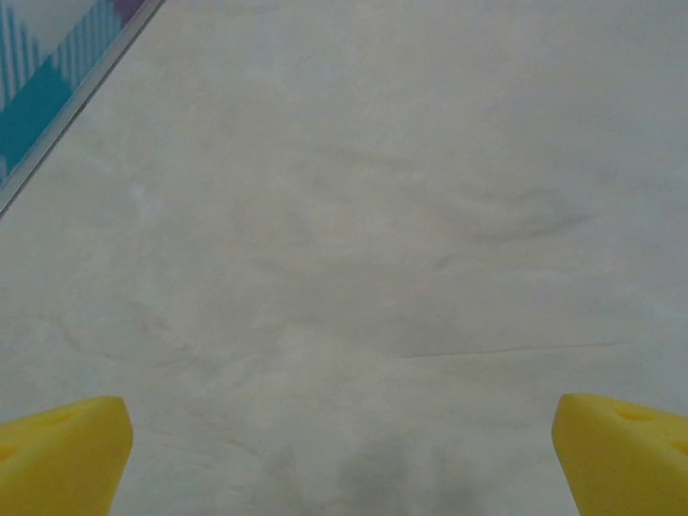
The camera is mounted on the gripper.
For the log: distance between point <273, 383> and point <110, 455>? Answer in cm. Just the number. Answer: 11.3
Camera distance of point <123, 188>? Answer in cm. Just the number. Answer: 25.4
between point <298, 52> and point <273, 383> which is further from camera Answer: point <298, 52>
